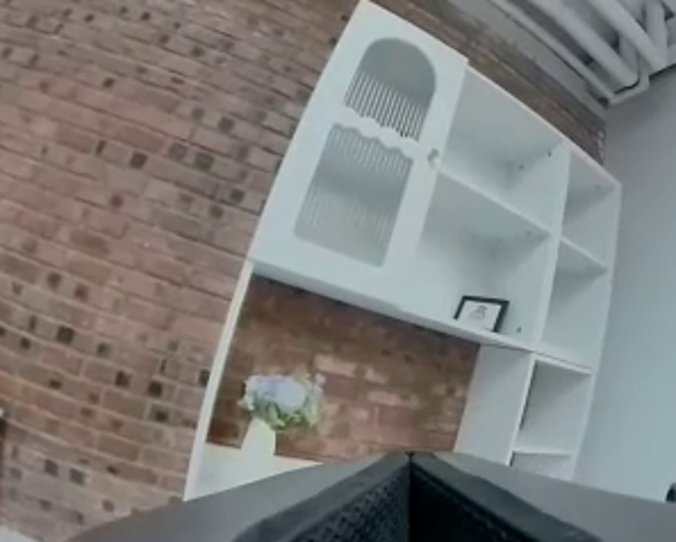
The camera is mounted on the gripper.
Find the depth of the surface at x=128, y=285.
83.6 cm
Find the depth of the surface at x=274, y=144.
95.7 cm
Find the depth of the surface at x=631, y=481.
82.6 cm
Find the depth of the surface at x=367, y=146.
67.5 cm
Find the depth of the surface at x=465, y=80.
81.2 cm
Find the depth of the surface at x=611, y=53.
99.8 cm
